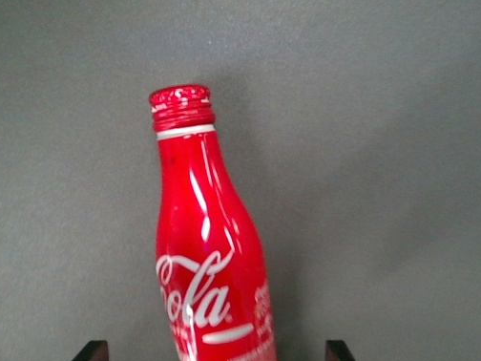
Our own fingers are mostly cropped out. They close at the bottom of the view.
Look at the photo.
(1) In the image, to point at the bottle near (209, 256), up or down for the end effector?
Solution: up
